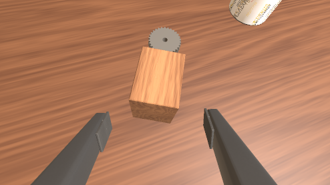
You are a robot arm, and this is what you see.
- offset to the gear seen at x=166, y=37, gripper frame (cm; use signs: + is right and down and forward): [0.6, -2.5, 15.1]
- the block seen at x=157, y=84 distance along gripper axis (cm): 4.3
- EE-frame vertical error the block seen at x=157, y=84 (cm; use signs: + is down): -0.5
